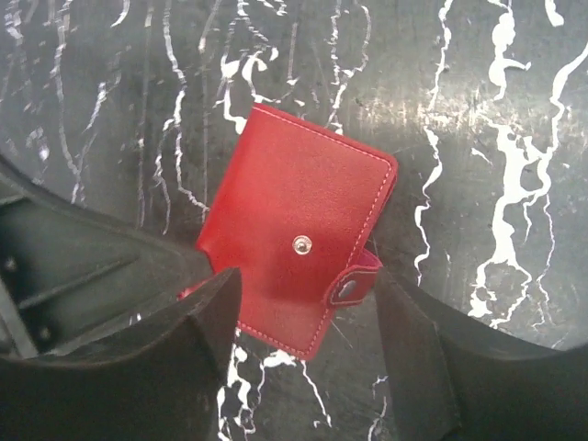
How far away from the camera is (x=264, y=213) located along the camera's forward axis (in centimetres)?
18.6

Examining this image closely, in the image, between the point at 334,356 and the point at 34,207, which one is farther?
the point at 334,356

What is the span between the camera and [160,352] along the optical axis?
0.074 m

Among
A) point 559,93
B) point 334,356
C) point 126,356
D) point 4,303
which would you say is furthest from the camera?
point 334,356

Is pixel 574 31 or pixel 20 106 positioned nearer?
pixel 574 31

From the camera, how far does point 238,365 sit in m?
0.232

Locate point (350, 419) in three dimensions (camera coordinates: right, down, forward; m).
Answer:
(0.031, 0.110, 0.217)

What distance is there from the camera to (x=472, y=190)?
18.0 centimetres

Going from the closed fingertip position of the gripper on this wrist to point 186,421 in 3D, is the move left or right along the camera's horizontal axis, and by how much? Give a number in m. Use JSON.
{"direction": "left", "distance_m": 0.022}

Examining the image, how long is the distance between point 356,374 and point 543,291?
101mm

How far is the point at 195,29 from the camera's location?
0.675 ft

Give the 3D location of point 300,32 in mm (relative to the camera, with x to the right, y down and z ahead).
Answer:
(3, -90, 190)

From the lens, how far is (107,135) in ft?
0.759

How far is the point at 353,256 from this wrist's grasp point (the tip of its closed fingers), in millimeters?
37

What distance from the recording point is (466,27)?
0.170m

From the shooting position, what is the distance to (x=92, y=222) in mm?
167

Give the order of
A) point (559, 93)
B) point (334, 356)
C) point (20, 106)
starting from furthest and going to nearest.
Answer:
point (20, 106)
point (334, 356)
point (559, 93)

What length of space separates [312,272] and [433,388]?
0.341 feet

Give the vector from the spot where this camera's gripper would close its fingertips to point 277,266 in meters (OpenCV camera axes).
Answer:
(-0.007, 0.002, 0.036)

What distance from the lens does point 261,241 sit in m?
0.187

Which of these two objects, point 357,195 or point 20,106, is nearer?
point 357,195

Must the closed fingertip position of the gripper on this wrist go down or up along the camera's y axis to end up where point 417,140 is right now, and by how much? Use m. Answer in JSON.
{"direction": "up", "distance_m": 0.057}

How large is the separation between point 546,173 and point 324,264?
0.347 feet

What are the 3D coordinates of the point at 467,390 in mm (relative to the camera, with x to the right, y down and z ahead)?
(27, 27, 61)

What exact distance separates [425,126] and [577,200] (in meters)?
0.074

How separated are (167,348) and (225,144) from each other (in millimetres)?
149

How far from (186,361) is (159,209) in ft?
0.515
